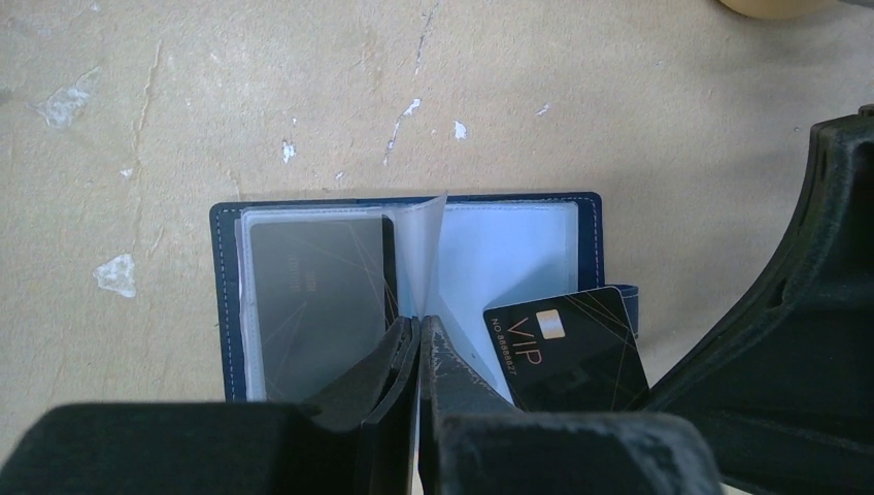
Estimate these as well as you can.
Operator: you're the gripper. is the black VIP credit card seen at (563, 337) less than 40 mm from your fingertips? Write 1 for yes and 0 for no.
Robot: 0
